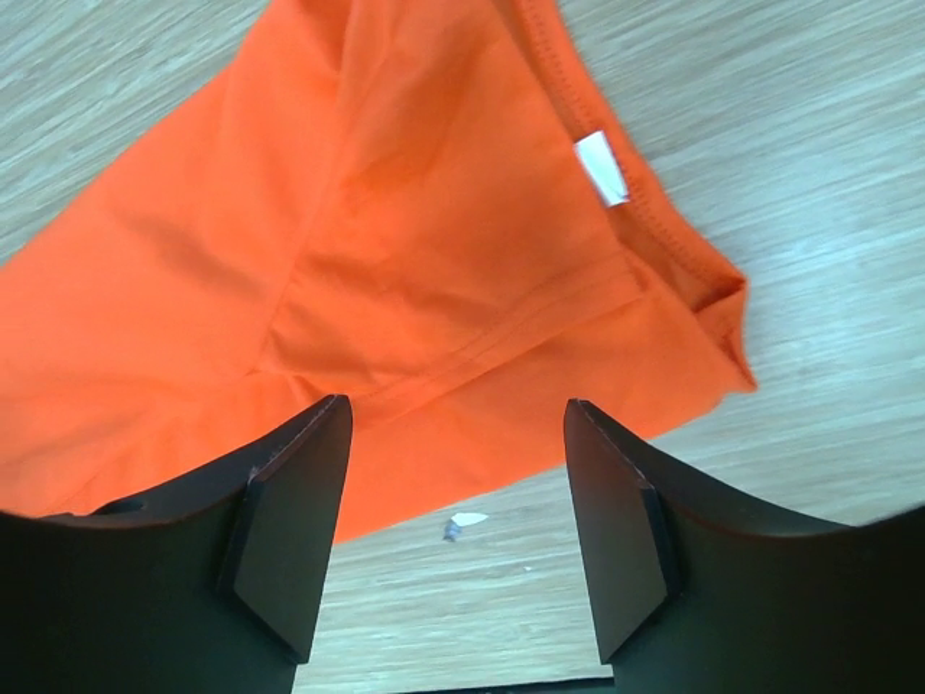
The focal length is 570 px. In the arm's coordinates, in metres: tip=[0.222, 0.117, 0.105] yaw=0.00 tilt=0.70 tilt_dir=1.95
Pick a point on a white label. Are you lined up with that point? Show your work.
White label: pixel (596, 155)
Spot straight below the gripper: (521, 345)
Gap right in the picture ≈ 0.025 m
Gap up in the picture ≈ 0.074 m
Picture right, in the arm's axes = (cos(yaw), sin(yaw)) = (cos(0.00), sin(0.00)) = (1.000, 0.000)
Picture up, in the arm's axes = (-sin(yaw), cos(yaw)) = (0.000, 1.000)
Move = gap right × picture right + gap up × picture up = 0.025 × (1.000, 0.000) + 0.074 × (0.000, 1.000) = (0.025, 0.074) m
Goal = tip + move = (0.222, 0.117) + (0.025, 0.074) = (0.247, 0.191) m
Length of the move = √(0.025² + 0.074²) = 0.078 m
Lined up (within 0.02 m)? 0.078 ≥ 0.02, so no
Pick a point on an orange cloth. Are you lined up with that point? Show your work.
Orange cloth: pixel (367, 217)
Spot straight below the gripper: (521, 345)
Gap right in the picture ≈ -0.070 m
Gap up in the picture ≈ 0.050 m
Picture right, in the arm's axes = (cos(yaw), sin(yaw)) = (cos(0.00), sin(0.00)) = (1.000, 0.000)
Picture up, in the arm's axes = (-sin(yaw), cos(yaw)) = (0.000, 1.000)
Move = gap right × picture right + gap up × picture up = -0.070 × (1.000, 0.000) + 0.050 × (0.000, 1.000) = (-0.070, 0.050) m
Goal = tip + move = (0.222, 0.117) + (-0.070, 0.050) = (0.152, 0.167) m
Length of the move = √((-0.070)² + 0.050²) = 0.086 m
Lined up (within 0.02 m)? 0.086 ≥ 0.02, so no
